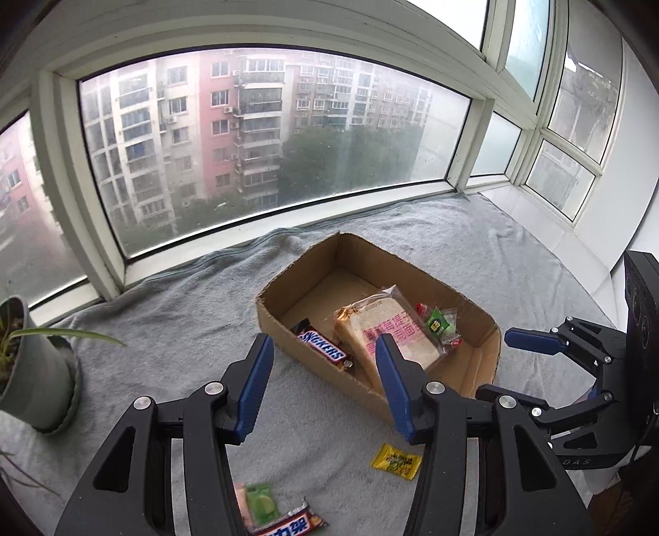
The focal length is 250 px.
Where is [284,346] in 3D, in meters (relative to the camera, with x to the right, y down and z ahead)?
(-0.043, 0.079, 0.266)

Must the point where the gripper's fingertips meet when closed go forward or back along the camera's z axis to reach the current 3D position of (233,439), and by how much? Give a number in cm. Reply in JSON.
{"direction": "back", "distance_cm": 7.2}

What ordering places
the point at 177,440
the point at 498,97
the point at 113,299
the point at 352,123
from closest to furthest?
the point at 177,440, the point at 113,299, the point at 352,123, the point at 498,97

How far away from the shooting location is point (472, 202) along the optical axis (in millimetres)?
671

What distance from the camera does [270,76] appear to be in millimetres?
266

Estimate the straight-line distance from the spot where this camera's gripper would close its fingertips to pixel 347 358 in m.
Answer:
0.15

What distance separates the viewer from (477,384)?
0.23 meters

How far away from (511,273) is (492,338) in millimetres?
276

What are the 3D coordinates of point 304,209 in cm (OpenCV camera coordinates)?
(-3.8, -11.9, 45.7)

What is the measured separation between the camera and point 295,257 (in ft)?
1.29

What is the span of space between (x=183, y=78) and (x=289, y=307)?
0.33 m

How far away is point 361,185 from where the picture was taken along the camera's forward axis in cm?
51.7

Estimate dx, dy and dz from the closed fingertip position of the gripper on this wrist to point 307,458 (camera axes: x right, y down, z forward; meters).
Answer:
(-0.017, 0.143, 0.067)

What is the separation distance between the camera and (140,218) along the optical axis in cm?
29.0

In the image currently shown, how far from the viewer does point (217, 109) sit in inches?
10.31

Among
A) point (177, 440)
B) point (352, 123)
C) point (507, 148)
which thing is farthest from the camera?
point (507, 148)

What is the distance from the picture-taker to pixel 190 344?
26.6 cm

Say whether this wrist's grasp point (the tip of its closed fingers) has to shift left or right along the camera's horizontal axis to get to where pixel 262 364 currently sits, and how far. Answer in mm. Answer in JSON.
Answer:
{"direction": "left", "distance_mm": 24}

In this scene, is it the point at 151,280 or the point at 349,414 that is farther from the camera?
the point at 151,280

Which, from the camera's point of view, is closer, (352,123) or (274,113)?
(274,113)

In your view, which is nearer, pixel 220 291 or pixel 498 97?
pixel 220 291

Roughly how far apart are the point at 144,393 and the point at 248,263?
0.23 metres

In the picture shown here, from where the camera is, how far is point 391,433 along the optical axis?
0.22m

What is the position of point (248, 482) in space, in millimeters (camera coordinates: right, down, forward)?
(-72, 195, 170)

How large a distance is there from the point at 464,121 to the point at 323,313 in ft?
2.22

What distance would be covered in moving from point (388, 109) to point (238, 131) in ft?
0.97

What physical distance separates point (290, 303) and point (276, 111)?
0.28 meters
